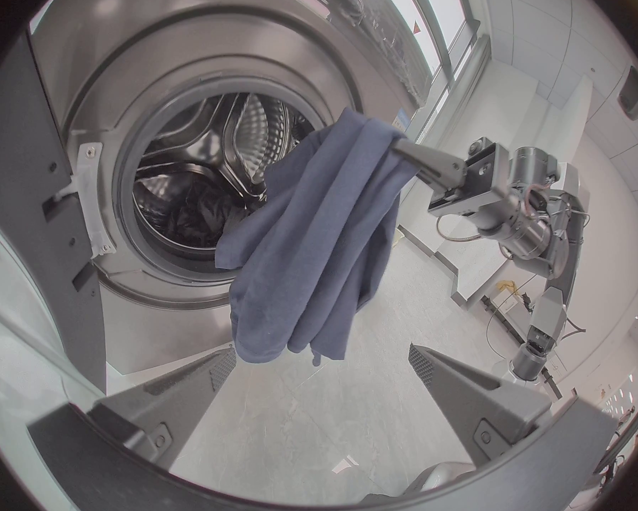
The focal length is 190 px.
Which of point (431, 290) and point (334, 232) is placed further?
point (431, 290)

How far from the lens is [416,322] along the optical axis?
1.024 m

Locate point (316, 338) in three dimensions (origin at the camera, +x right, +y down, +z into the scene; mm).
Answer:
(-4, 102, 218)

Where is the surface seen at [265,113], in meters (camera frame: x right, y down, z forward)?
(-0.143, -0.386, 0.416)

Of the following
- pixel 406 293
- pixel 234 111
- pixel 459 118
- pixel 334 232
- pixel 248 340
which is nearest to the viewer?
pixel 334 232

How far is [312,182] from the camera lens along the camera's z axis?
16.0 cm

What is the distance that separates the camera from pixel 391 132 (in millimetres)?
141

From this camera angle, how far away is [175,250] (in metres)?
0.269

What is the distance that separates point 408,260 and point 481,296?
0.813 meters

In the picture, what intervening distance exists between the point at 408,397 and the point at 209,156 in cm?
106.8

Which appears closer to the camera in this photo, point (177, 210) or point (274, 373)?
point (177, 210)

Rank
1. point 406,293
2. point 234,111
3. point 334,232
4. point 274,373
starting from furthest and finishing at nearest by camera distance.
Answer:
1. point 406,293
2. point 274,373
3. point 234,111
4. point 334,232

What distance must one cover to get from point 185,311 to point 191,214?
21.4cm

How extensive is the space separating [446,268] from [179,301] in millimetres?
2759

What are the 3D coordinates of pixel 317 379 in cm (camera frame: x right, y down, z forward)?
(-0.5, 40.6, 53.7)

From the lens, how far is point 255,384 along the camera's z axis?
449 millimetres

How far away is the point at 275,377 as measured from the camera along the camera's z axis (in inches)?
19.31

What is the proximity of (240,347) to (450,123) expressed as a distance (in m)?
2.512

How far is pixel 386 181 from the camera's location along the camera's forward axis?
0.153 m

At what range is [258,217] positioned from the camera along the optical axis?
199mm

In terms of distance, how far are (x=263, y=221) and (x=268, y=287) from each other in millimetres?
72

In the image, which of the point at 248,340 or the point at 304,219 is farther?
the point at 248,340

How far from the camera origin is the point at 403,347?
80.8 cm
